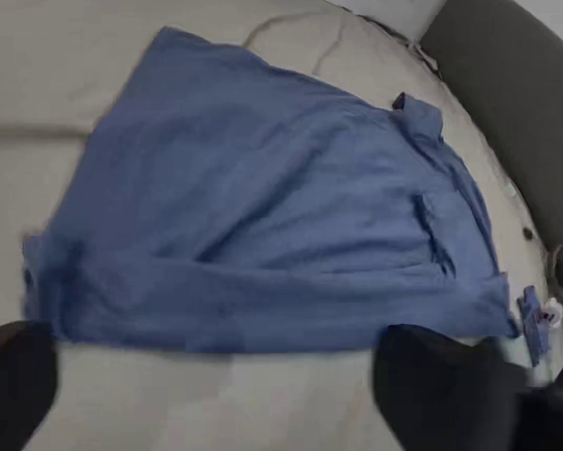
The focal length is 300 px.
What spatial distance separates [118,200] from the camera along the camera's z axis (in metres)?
0.215

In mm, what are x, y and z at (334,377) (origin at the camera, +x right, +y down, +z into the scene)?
(49, 127, 234)

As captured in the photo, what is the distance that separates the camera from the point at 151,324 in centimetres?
18.1

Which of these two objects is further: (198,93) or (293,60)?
(293,60)

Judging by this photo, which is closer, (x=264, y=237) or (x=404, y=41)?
(x=264, y=237)

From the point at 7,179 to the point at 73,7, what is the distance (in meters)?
0.358

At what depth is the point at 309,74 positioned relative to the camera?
1.549 feet

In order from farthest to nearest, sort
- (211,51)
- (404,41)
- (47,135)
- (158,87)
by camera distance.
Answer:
(404,41), (211,51), (158,87), (47,135)

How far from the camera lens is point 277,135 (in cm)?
33.6

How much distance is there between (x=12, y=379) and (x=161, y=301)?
0.147m

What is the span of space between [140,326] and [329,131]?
1.068 ft

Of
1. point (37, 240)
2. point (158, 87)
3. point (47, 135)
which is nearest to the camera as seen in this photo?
point (37, 240)

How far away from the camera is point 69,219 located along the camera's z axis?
0.186 m

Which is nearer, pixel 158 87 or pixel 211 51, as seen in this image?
pixel 158 87

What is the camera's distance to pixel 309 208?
30.9 cm

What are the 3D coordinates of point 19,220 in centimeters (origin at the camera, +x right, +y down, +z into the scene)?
(-19.4, 0.3, 16.6)

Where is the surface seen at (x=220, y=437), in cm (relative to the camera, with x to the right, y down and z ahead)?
(-3.3, 14.6, 17.2)

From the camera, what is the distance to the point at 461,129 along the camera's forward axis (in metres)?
0.749

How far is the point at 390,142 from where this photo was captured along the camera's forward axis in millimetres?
454

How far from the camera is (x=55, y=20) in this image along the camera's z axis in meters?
0.275

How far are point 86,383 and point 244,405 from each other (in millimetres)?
107

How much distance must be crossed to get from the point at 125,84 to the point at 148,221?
6.86 inches

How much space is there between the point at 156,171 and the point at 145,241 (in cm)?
6.9
